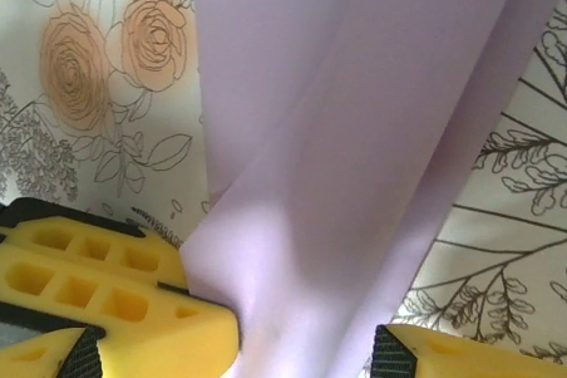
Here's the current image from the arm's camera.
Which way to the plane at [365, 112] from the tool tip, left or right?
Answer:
Right
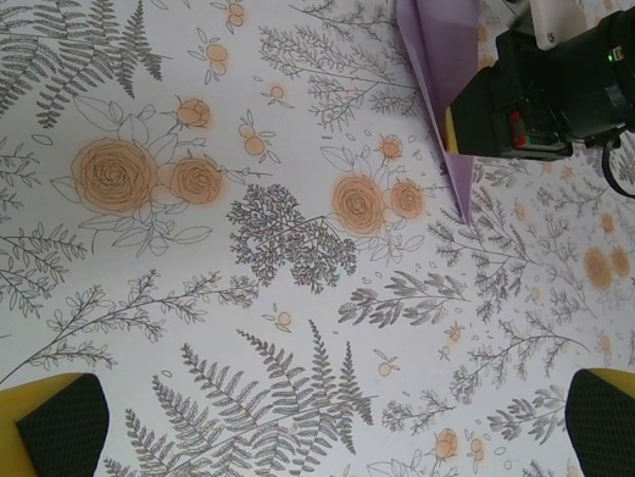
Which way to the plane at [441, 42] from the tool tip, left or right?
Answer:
Right
